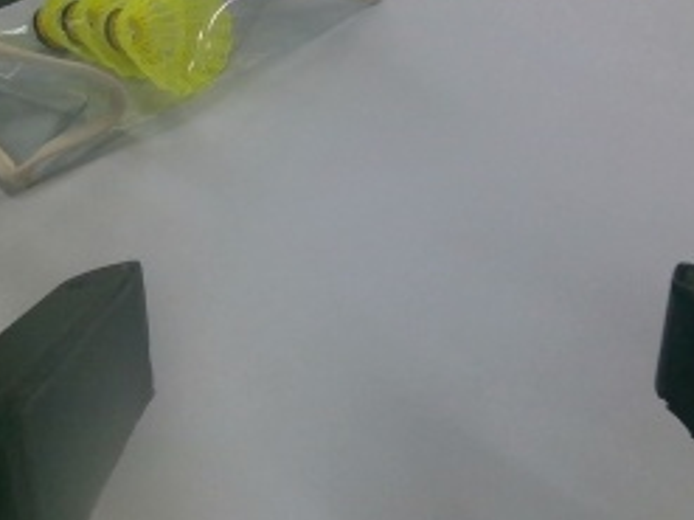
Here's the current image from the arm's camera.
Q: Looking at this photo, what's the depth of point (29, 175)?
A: 29.4 centimeters
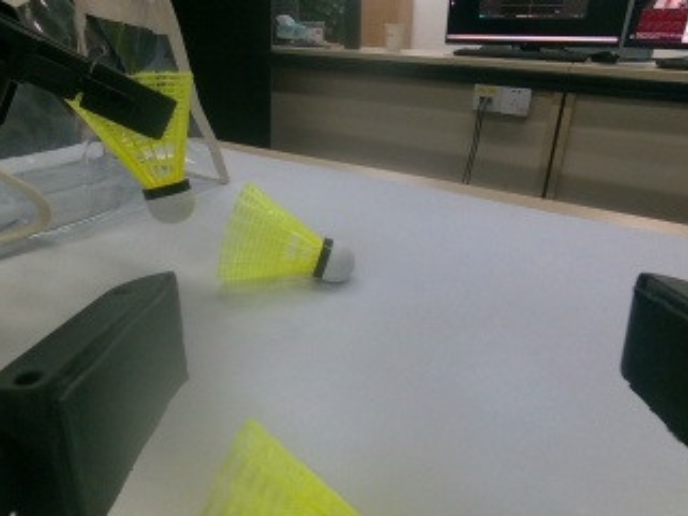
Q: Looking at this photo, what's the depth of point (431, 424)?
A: 19.2 centimeters
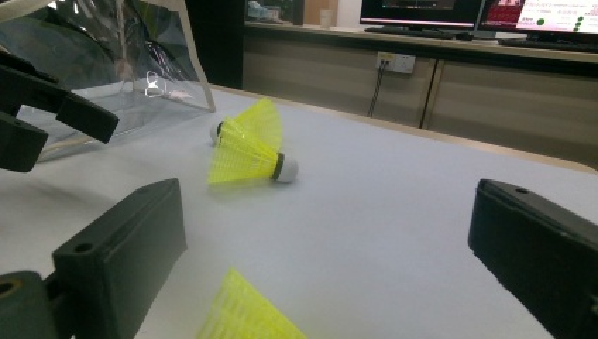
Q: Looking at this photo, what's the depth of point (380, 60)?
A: 146.6 centimeters
